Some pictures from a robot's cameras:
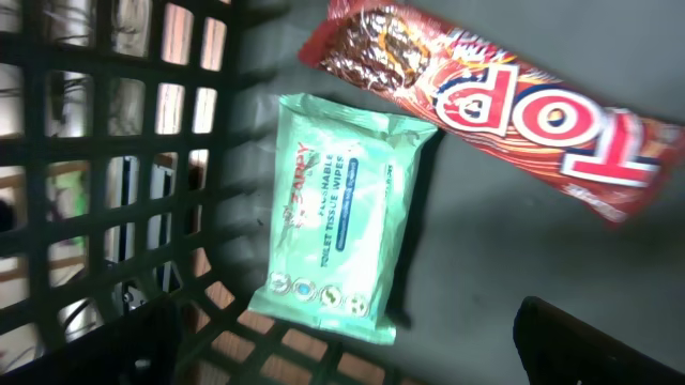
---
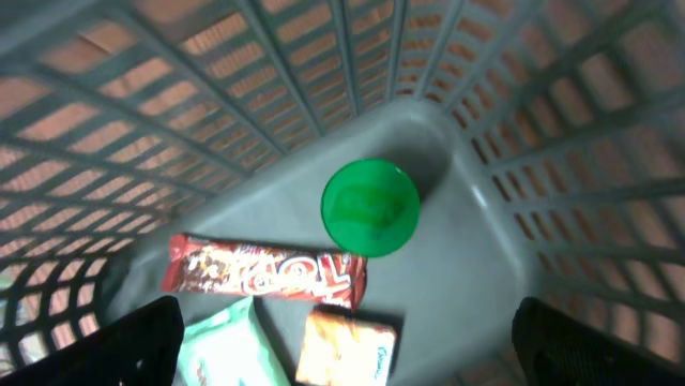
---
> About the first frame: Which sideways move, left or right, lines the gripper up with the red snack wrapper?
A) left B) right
B)
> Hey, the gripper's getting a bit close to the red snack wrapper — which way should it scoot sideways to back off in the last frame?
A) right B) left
A)
